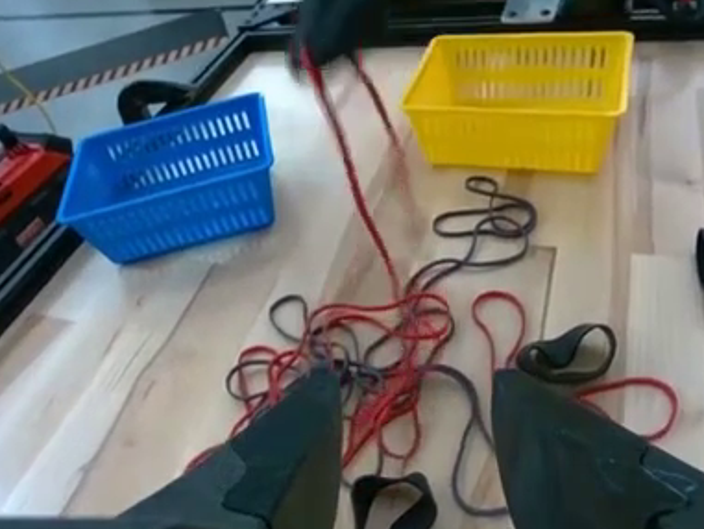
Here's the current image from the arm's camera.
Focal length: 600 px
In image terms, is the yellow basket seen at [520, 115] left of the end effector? no
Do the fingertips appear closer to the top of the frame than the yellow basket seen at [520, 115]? no
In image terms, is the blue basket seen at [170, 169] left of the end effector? yes
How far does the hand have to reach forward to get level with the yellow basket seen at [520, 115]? 316 mm
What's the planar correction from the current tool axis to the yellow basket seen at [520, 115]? right: 92 mm, up: 28 mm
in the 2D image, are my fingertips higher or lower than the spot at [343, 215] lower
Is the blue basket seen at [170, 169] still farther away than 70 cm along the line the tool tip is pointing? no
